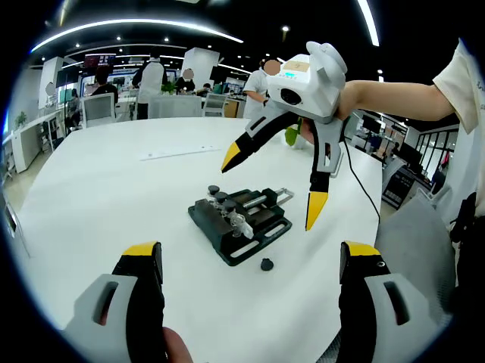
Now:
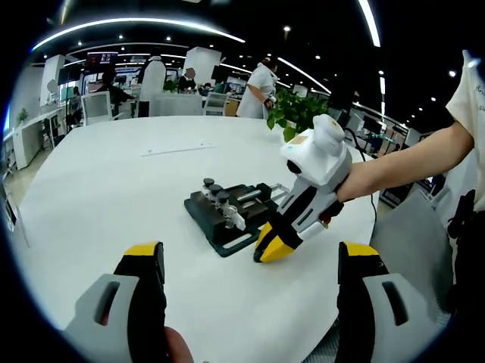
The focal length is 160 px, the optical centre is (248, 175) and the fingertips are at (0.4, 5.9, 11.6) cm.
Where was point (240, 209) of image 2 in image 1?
[247, 217]
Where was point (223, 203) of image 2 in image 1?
[230, 212]
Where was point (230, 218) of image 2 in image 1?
[237, 226]
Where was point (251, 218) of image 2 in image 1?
[258, 225]
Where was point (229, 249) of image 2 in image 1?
[236, 258]
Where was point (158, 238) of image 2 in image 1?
[156, 239]
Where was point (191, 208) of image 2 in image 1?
[196, 216]
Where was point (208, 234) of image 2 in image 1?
[215, 243]
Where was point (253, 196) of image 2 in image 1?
[259, 202]
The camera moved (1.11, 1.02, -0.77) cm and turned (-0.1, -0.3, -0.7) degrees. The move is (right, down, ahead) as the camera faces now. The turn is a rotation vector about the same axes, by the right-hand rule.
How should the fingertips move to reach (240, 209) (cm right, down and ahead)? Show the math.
In image 1: (247, 217)
Lens distortion: small
With the camera's turn undone = (247, 217) rotated by (0.1, 0.3, 0.7) degrees = (247, 217)
Disparity in y = 217 - 209 = 8 px, too small to triangulate
Depth by eye: about 24.5 cm
Right of the camera = (x - centre x) * depth / focal length = (240 - 248) * 24.5 / 160 = -1.2 cm
Down from the camera = (y - centre y) * depth / focal length = (209 - 175) * 24.5 / 160 = 5.2 cm
Offset = (right, down, depth) - fingertips = (-1.2, 5.2, 24.5) - (0.4, 5.9, 11.6) = (-1.6, -0.7, 12.9) cm
Would closing now pinch that exact spot? no
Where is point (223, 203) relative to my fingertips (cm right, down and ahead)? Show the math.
In image 1: (230, 212)
Lens distortion: small
With the camera's turn undone = (230, 212) rotated by (0.1, 0.3, 0.7) degrees = (230, 211)
Disparity in y = 211 - 203 = 8 px, too small to triangulate
Depth by eye: about 23.4 cm
Right of the camera: about -3.8 cm
Down from the camera: about 4.2 cm
Offset = (right, down, depth) - fingertips = (-3.8, 4.2, 23.4) - (0.4, 5.9, 11.6) = (-4.2, -1.7, 11.8) cm
Would closing now pinch that exact spot? no
